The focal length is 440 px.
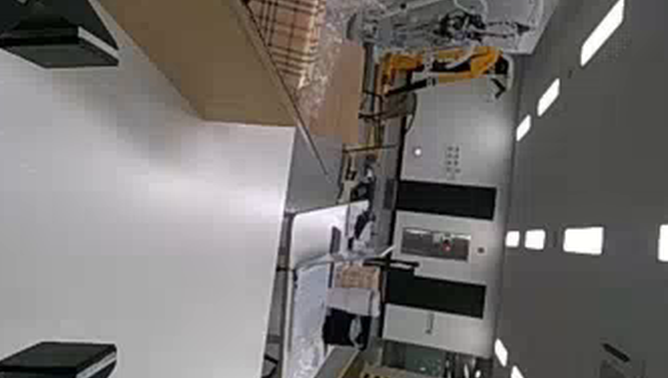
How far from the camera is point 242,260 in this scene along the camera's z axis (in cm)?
60.9

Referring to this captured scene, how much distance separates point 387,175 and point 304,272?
29.935ft

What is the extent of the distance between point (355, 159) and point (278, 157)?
4602mm

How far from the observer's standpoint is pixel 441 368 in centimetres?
981.2

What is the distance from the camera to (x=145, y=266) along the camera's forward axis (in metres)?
0.417

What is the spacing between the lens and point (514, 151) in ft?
31.750

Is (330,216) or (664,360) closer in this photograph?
(330,216)

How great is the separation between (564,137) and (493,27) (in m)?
3.151

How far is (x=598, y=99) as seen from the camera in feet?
16.859

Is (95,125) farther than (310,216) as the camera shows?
No

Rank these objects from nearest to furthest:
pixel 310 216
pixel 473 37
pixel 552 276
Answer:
pixel 310 216 < pixel 473 37 < pixel 552 276

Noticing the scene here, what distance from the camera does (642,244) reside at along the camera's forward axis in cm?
368.0

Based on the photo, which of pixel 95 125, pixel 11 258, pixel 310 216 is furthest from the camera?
pixel 310 216

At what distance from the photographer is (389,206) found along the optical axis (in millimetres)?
10240

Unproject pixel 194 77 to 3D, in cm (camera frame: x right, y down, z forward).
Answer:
(-13.4, -10.7, 41.5)

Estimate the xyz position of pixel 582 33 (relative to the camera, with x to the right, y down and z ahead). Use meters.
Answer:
(3.369, -2.121, 6.084)

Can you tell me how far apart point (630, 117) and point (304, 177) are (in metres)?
3.168

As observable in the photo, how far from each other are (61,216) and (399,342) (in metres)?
10.524

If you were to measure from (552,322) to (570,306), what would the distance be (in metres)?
0.729

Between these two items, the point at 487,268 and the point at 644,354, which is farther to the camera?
the point at 487,268

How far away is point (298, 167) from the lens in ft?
11.553

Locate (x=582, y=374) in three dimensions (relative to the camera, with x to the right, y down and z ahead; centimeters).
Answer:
(261.4, 196.6, 457.6)

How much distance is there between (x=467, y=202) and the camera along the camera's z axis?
989.0cm
